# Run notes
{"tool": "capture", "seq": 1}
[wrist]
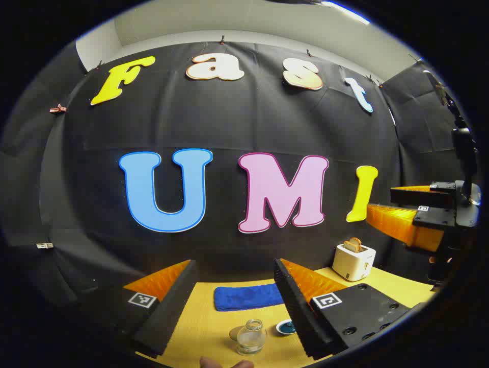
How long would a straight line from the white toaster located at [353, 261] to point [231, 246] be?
The direct distance between the white toaster located at [353, 261] and point [231, 246] works out to 55.3 centimeters.

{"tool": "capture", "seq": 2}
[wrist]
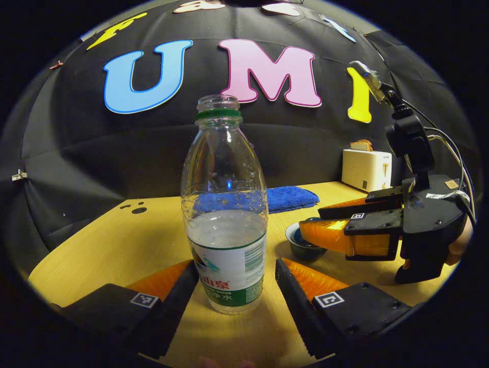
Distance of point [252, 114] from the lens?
The camera's distance to point [252, 114] comes out to 46.1 centimeters.

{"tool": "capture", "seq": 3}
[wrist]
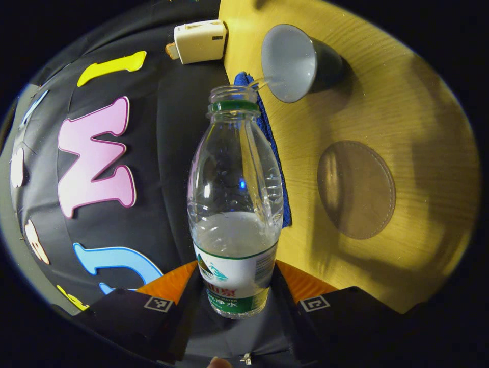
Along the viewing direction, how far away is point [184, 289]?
Point [184, 289] has a depth from the camera of 8.3 centimeters.

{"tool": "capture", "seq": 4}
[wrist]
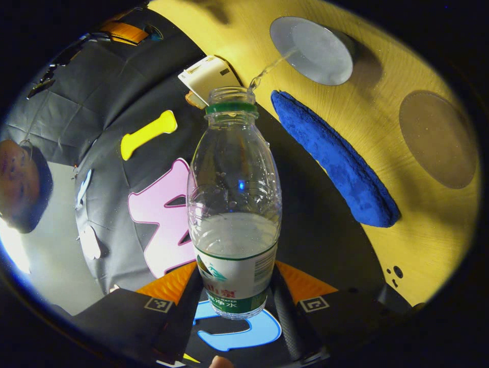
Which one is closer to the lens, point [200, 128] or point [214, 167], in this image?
In this photo, of point [200, 128] and point [214, 167], the one closer to the camera is point [214, 167].

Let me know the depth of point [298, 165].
Point [298, 165] sits 38.6 centimeters from the camera.

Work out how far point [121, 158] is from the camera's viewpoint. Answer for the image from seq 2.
Point [121, 158] lies at roughly 43.2 centimeters from the camera.

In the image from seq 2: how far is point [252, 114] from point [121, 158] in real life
Measured point to point, point [121, 158] and point [252, 114] are 46.6 centimeters apart.

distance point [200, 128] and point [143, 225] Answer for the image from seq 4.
Taking depth into account, point [200, 128] and point [143, 225] are 41.3 centimeters apart.

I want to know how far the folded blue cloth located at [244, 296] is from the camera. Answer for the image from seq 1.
Along the camera's viewing axis, the folded blue cloth located at [244, 296] is 53.1 centimeters out.

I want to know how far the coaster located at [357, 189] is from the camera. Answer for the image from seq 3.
From the lens, the coaster located at [357, 189] is about 11.5 centimeters away.

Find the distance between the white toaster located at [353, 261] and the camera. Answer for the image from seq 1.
The white toaster located at [353, 261] appears at a camera distance of 52.8 centimeters.

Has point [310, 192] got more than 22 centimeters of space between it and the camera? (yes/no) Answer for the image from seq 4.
Yes

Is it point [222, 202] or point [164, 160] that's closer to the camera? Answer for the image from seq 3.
Depth-wise, of point [222, 202] and point [164, 160], the nearer is point [222, 202].

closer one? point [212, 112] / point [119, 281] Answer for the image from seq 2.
For point [212, 112] versus point [119, 281], closer to the camera is point [212, 112].

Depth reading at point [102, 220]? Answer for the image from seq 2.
The estimated depth of point [102, 220] from the camera is 40.5 centimeters.

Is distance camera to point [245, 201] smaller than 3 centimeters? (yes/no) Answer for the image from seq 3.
No

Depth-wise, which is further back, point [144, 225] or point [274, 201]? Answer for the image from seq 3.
For point [144, 225] versus point [274, 201], the deeper object is point [144, 225].

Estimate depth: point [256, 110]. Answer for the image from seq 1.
The estimated depth of point [256, 110] from the camera is 55.3 centimeters.

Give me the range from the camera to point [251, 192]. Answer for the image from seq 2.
Point [251, 192] sits 10.8 centimeters from the camera.

